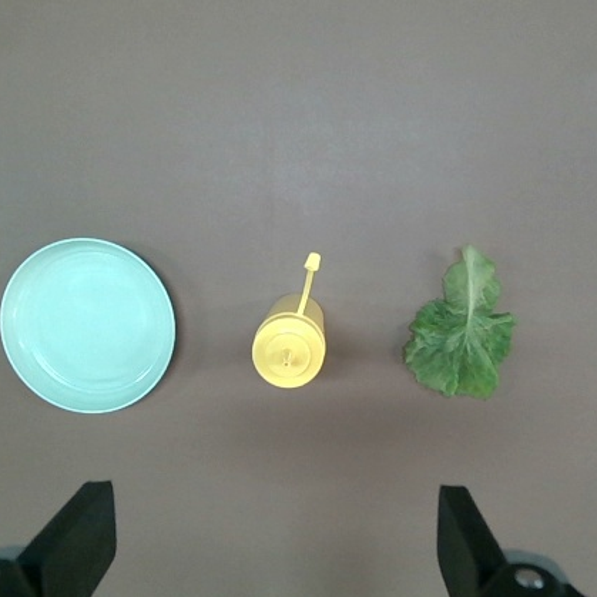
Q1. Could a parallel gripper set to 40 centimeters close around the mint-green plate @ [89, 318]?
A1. Yep.

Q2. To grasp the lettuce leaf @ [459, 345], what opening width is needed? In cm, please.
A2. My estimate is 10.5 centimeters.

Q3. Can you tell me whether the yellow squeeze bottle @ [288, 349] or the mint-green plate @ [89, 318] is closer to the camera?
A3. Going with the yellow squeeze bottle.

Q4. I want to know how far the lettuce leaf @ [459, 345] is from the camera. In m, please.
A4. It's roughly 0.612 meters from the lens.

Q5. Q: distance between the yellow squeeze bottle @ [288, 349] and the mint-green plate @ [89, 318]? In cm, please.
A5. Around 29.0 centimeters, point to point.

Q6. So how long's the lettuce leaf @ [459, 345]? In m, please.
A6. 0.159 meters or so.

